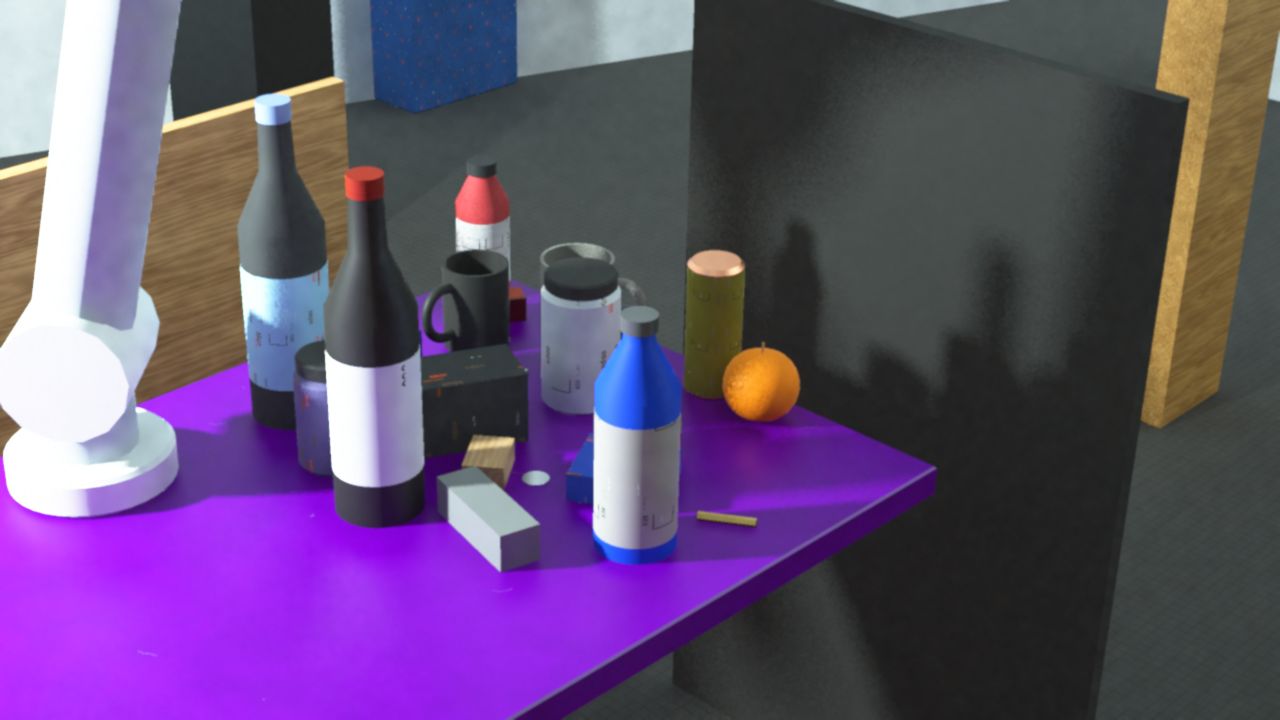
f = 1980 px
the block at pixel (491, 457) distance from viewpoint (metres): 1.7
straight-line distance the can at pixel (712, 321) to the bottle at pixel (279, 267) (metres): 0.4
